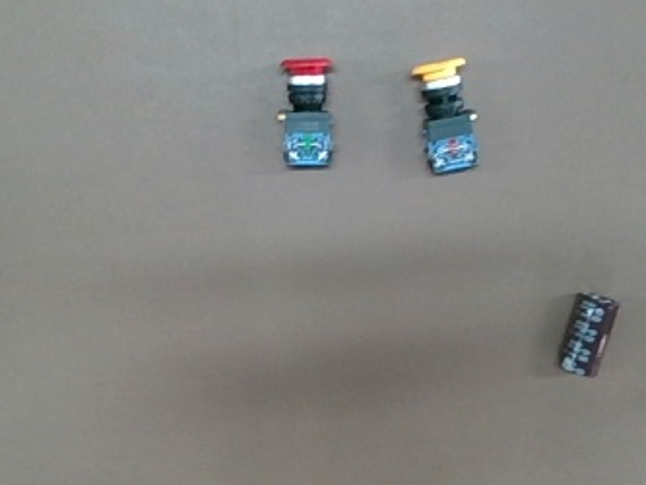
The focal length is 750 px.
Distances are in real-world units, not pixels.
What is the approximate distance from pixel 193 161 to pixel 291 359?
17.8cm

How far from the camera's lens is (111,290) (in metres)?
0.601

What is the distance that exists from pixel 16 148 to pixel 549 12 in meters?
0.419

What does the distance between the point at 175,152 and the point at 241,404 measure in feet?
0.698

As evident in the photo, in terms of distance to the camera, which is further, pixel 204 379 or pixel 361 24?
pixel 204 379

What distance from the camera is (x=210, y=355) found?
2.005 ft

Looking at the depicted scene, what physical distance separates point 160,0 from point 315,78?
0.132 metres

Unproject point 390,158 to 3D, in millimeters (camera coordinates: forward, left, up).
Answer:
(585, -52, 65)

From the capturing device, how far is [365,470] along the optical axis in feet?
2.064

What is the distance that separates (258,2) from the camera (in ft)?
1.855

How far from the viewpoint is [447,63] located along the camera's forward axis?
1.783 feet

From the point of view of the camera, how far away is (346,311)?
606mm

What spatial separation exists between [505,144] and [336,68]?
0.141m

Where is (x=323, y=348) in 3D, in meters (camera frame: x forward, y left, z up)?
(0.611, 0.000, -0.086)

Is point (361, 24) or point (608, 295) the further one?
point (608, 295)

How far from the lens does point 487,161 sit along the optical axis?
58.7cm

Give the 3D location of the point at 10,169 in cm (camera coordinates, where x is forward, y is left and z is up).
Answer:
(58.4, 24.6, 5.7)

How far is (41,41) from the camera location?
1.864 ft

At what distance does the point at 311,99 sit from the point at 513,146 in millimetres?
160

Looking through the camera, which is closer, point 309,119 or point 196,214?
point 309,119

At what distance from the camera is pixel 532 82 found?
0.577m
